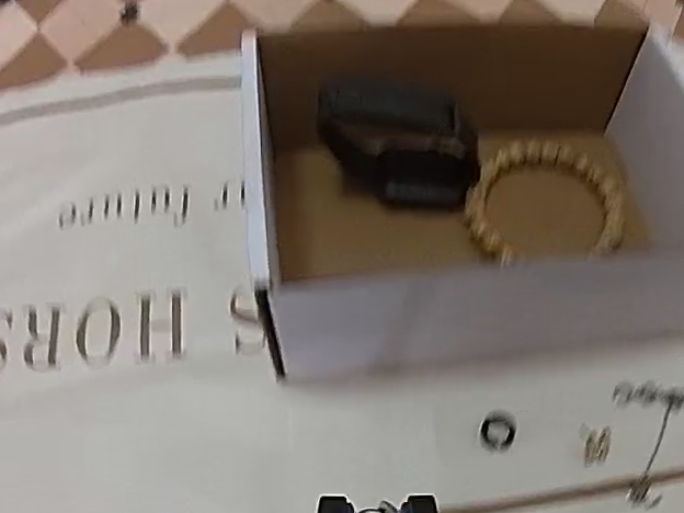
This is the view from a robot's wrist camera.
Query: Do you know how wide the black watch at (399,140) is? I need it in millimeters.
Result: Roughly 63 millimeters
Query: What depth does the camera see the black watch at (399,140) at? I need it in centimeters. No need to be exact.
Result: Roughly 26 centimeters
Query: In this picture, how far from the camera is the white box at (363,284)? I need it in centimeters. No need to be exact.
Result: Roughly 20 centimeters
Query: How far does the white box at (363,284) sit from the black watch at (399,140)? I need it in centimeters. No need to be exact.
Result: Roughly 9 centimeters
